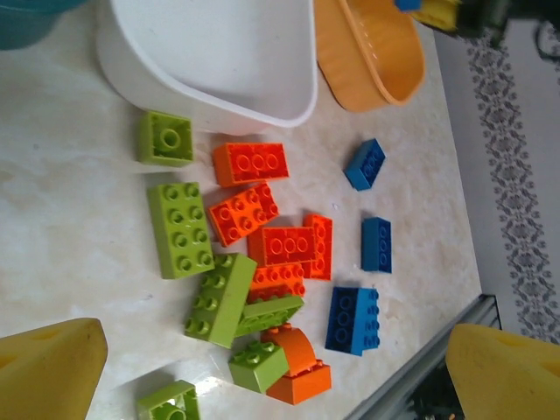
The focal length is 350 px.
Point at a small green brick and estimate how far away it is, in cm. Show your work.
Location: (257, 367)
Endpoints: (237, 384), (279, 346)
Apparent size = √((279 - 237)² + (384 - 346)²) = 57 px
Real size ≈ 4.3 cm
Depth = focal length × real size / apparent size = 350 × 4.3 / 57 = 26.4 cm
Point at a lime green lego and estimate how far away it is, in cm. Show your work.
Location: (176, 203)
Endpoints: (172, 184), (189, 275)
Apparent size = √((189 - 172)² + (275 - 184)²) = 93 px
Real size ≈ 6.1 cm
Depth = focal length × real size / apparent size = 350 × 6.1 / 93 = 23.0 cm
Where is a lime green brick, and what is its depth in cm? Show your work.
Location: (166, 137)
Endpoints: (139, 136), (192, 141)
Apparent size = √((192 - 139)² + (141 - 136)²) = 53 px
Real size ≈ 3.5 cm
Depth = focal length × real size / apparent size = 350 × 3.5 / 53 = 23.1 cm
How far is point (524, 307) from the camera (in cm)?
69.4
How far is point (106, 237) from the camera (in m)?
0.22
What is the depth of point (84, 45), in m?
0.22
